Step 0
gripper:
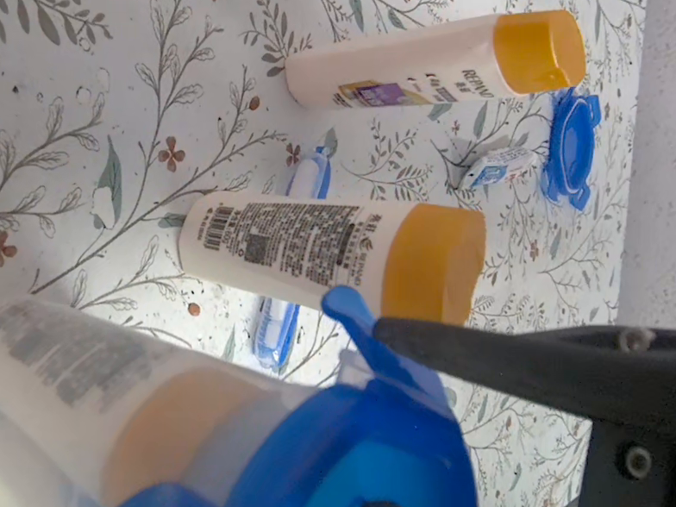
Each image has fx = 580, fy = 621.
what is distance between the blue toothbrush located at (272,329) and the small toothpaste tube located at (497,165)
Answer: Approx. 236 mm
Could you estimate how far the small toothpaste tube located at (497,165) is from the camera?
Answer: Approx. 461 mm
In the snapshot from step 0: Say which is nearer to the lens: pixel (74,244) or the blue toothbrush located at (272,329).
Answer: Pixel (74,244)
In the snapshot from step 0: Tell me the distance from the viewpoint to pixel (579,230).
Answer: Approx. 602 mm
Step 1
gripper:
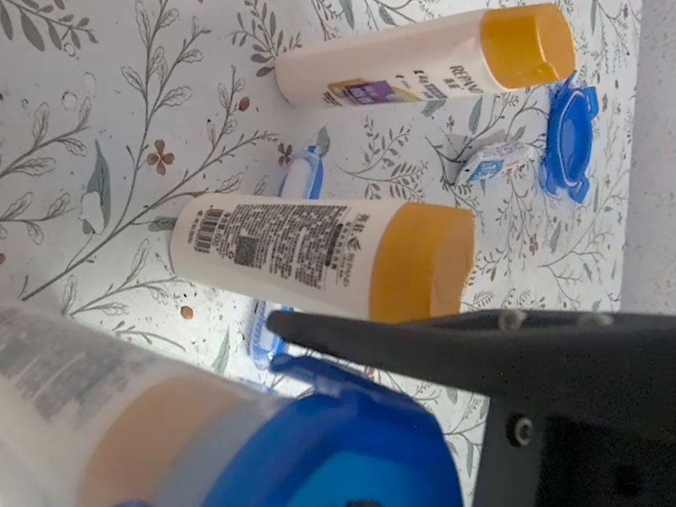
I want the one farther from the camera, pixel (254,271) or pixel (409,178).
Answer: Pixel (409,178)
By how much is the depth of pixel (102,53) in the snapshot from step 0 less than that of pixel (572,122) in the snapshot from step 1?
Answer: 371 mm
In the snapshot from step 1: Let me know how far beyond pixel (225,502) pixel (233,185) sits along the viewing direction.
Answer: Approx. 179 mm
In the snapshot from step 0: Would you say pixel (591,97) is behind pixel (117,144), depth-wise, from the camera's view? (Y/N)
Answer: Y
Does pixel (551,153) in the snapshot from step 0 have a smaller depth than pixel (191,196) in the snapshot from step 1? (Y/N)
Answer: N
